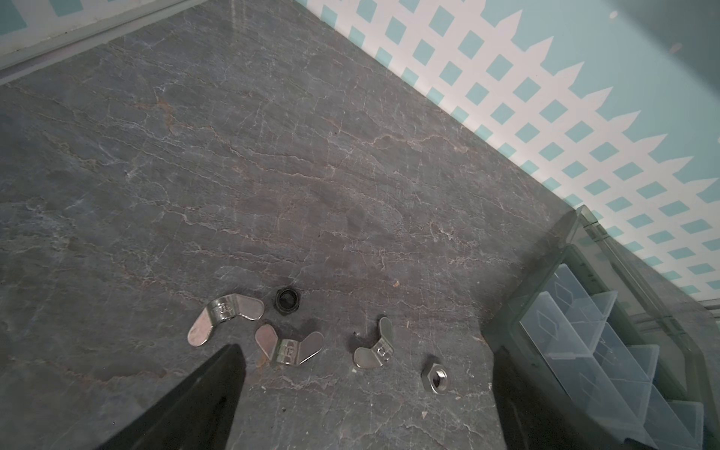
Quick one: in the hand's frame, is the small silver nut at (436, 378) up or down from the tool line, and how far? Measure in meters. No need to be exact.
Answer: down by 0.16 meters
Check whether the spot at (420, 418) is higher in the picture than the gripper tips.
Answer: no
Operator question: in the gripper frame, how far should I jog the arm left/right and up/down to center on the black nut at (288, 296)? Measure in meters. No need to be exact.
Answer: left by 0.07 meters and down by 0.07 meters
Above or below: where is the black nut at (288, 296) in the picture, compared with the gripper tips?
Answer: above
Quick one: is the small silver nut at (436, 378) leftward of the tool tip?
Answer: no
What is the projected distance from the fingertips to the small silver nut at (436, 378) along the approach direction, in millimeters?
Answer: 92 millimeters
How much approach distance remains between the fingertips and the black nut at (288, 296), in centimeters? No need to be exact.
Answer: 11 centimeters
